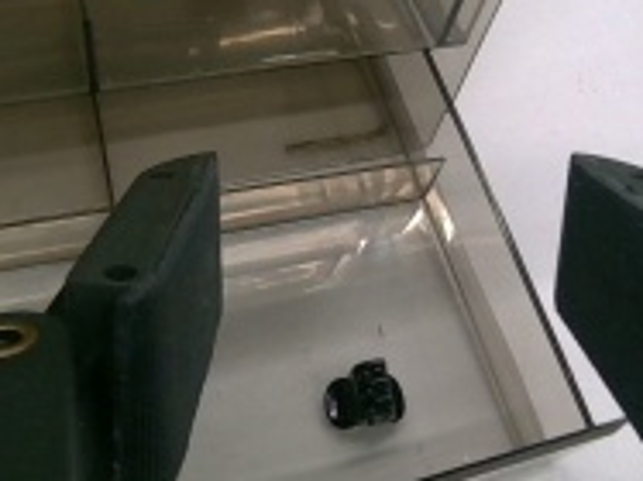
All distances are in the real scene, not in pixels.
the spot at (173, 438) to the spot at (290, 8) straight line ... 84 mm
the spot at (352, 269) camera depth ... 171 mm
real distance the spot at (352, 269) to the spot at (214, 190) ... 77 mm
camera range to the spot at (362, 5) ... 140 mm
the spot at (232, 273) z-depth ... 166 mm
farther object (the spot at (531, 135) | the spot at (290, 8)) ... the spot at (531, 135)
the spot at (214, 190) observed depth ... 97 mm
